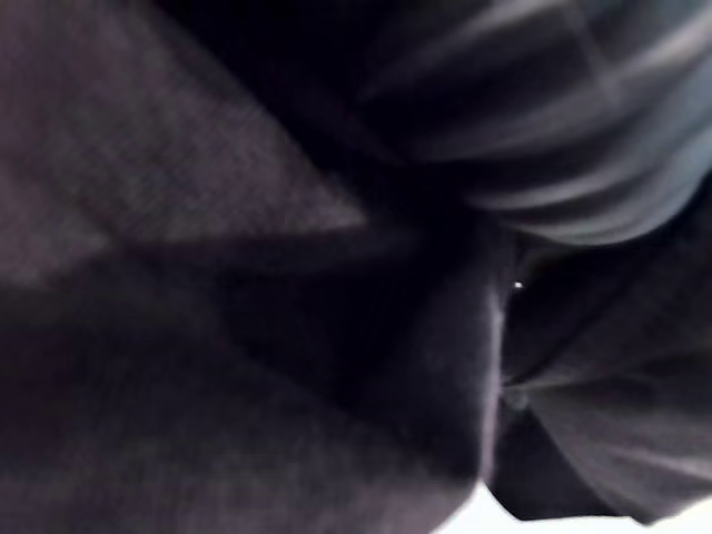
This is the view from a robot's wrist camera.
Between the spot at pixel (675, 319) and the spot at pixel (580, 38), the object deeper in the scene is the spot at pixel (675, 319).
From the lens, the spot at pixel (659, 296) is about 6.8 centimetres away.
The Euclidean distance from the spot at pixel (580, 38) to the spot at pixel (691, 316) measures 5.9 centimetres.
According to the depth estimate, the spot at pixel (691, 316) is 6.7 centimetres from the camera.
